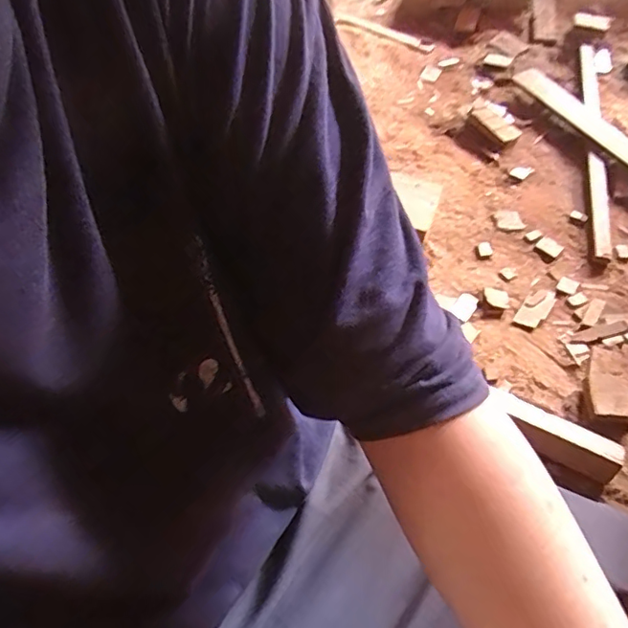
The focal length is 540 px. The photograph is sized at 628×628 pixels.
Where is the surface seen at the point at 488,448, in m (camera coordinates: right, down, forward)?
(0.088, 0.068, 0.275)

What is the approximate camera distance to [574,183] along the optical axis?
0.964 m

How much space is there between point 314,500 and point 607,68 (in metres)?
1.167

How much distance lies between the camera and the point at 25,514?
0.824ft

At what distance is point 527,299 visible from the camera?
0.838 metres

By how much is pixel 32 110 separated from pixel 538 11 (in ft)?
4.683

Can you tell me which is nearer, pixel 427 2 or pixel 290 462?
pixel 290 462

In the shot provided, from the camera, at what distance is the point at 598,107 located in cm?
108.7

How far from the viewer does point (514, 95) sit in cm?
110.3

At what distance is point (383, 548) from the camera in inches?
17.76

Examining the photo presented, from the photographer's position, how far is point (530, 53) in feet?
3.994

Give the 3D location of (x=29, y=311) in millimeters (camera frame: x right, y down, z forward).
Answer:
(-112, -1, 214)

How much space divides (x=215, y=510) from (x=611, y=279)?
2.427ft

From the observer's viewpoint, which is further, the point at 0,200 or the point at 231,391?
the point at 231,391

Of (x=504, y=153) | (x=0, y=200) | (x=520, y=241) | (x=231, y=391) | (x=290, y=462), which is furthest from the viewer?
(x=504, y=153)

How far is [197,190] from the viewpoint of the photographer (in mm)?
300

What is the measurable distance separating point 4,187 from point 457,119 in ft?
3.397

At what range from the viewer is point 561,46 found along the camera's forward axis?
1.195 m

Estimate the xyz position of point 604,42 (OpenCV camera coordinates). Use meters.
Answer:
(0.628, -0.587, 1.179)

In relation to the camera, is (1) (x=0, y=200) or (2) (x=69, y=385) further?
(2) (x=69, y=385)

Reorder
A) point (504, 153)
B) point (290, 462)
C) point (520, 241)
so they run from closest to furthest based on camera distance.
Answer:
point (290, 462)
point (520, 241)
point (504, 153)

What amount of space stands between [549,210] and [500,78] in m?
0.387

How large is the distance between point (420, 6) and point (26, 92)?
139.0 cm
